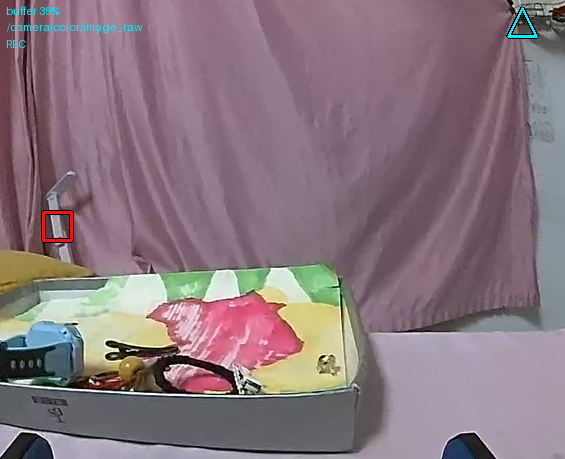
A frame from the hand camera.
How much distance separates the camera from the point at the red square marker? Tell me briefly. About 1.43 meters.
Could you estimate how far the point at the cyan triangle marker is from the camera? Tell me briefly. Maybe 1.26 meters.
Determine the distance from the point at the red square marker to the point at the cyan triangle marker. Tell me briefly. Around 1.69 meters, point to point.
